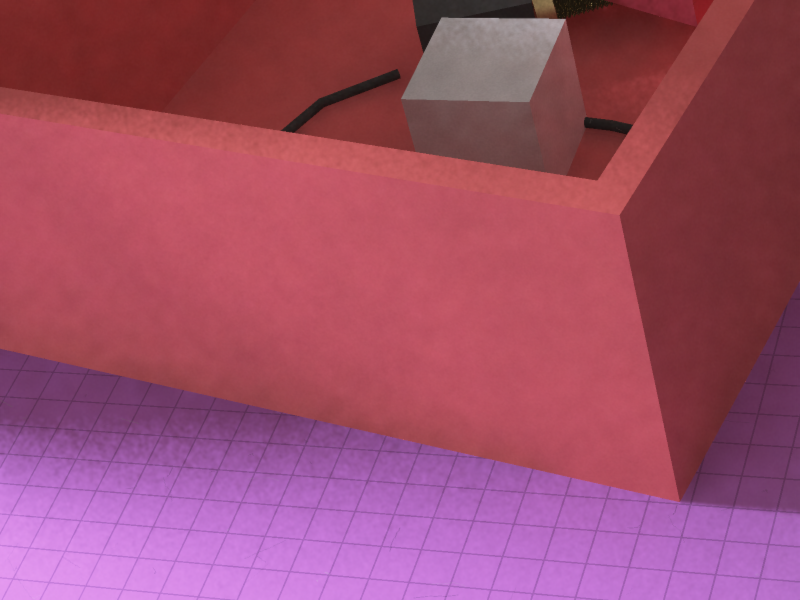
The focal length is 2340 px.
Pixel column 68, row 305 or pixel column 246, row 52: which one is farther away from the camera? pixel column 246, row 52
I'd like to know the distance between pixel column 725, row 123 and the block at column 498, row 94. Measure in millimeters. Number only. 131
Check: pixel column 189, row 281 nearer than 1800 mm to camera? yes
Next: depth of pixel column 467, row 123 minus depth of pixel column 725, row 123. Measure in millimeters. Number only. 121
distance camera the block at column 498, row 94
Measure in millimeters. Number only. 829
